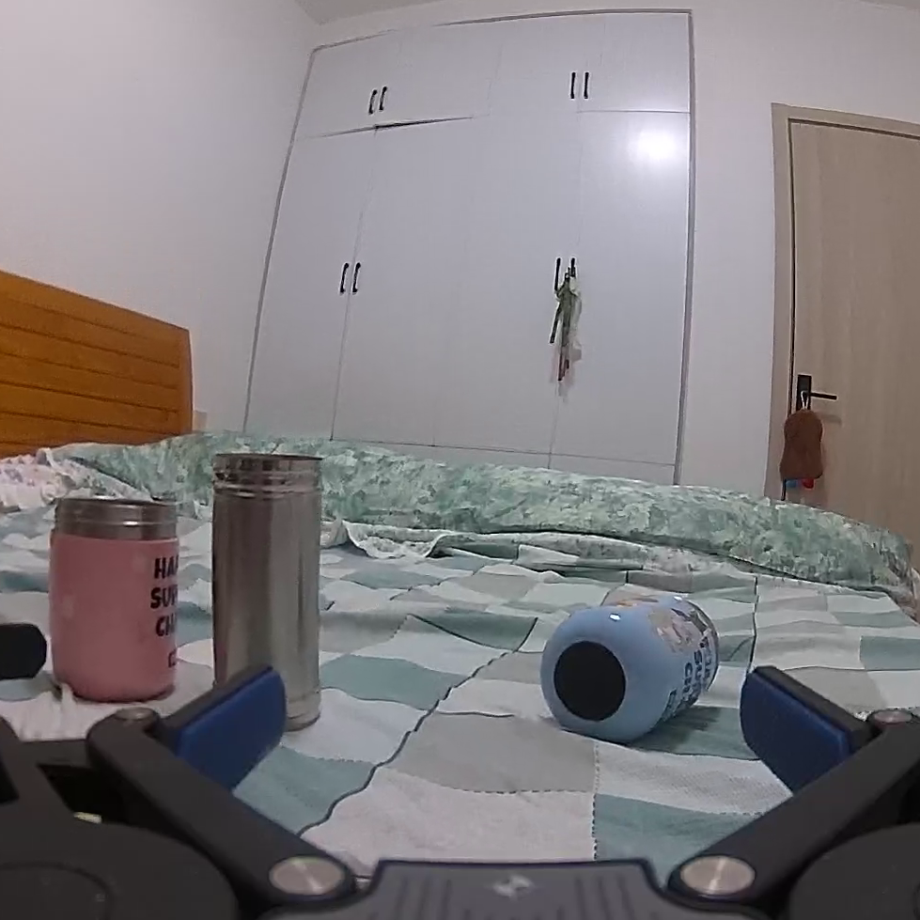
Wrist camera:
The real-world width of the blue cup near <628, 664> is close to 79 millimeters.
